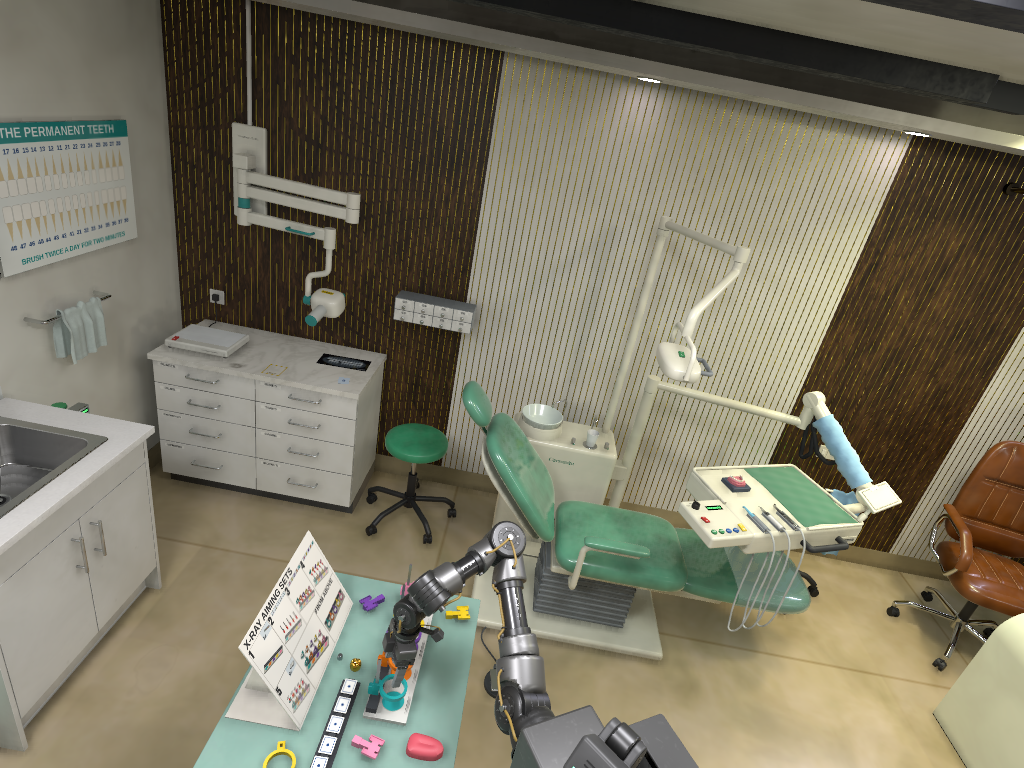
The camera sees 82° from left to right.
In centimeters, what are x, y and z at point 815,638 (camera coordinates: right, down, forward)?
(169.9, 142.5, 327.5)

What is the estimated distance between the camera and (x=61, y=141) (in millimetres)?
2424

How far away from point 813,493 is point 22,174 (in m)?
3.60

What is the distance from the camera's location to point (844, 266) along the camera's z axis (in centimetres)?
315.0

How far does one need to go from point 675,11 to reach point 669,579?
2.39m

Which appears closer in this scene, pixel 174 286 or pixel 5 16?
pixel 5 16

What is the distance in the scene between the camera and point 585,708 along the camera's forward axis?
126.4 centimetres

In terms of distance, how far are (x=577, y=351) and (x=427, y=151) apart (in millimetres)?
1379

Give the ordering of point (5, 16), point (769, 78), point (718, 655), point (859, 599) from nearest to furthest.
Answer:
point (5, 16), point (769, 78), point (718, 655), point (859, 599)

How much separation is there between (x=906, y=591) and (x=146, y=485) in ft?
14.50

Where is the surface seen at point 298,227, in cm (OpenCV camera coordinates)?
(-113.4, -83.1, 310.7)

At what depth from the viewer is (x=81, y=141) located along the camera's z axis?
2.53m

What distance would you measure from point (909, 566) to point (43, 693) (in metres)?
4.75

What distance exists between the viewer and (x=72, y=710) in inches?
88.06

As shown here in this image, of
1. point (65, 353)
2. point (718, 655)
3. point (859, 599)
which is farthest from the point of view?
point (859, 599)

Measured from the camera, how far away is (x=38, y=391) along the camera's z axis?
8.456ft

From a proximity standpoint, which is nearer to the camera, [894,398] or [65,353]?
[65,353]

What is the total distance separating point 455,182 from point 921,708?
3617 mm

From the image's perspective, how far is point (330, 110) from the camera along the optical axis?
9.868 ft

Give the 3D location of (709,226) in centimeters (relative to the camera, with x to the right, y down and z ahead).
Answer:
(105.1, -83.8, 311.4)

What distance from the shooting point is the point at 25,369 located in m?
2.48

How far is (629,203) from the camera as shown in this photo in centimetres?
309.3

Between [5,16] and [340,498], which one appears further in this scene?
[340,498]
